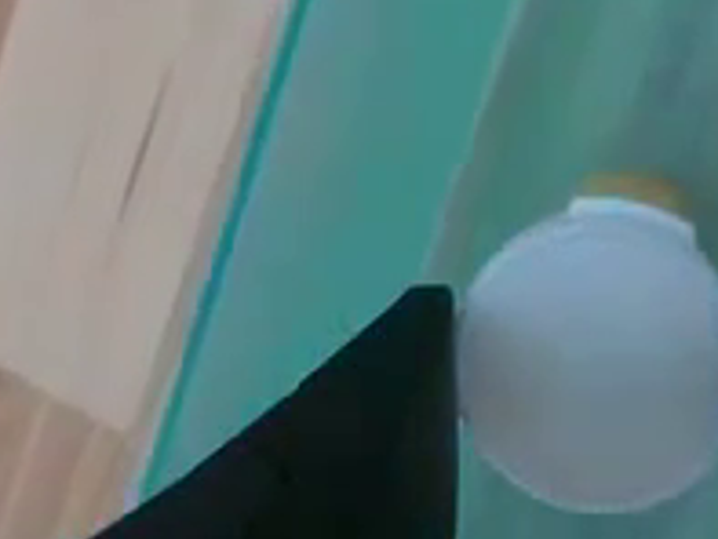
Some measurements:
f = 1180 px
So how far away from us is the spot at (205, 351) in this picture? [cm] Roughly is fine.

Roughly 21 cm

So how far away from us is the spot at (27, 395) in this picture? [cm] Roughly is fine.

Roughly 22 cm

So how far away from us is the spot at (537, 92) in this picture? [cm] Roughly is fine.

Roughly 18 cm

So how far away from us is the spot at (45, 482) in this picture? [cm] Roughly is fine.

Roughly 23 cm

So how far away from us is the spot at (311, 424) in this picture? [cm] Roughly is fine.

Roughly 8 cm

So how far away from us is the spot at (344, 336) in this picture? [cm] Roughly is fine.

Roughly 20 cm

So is the spot at (304, 41) further from the camera than 30 cm, would you say?

No

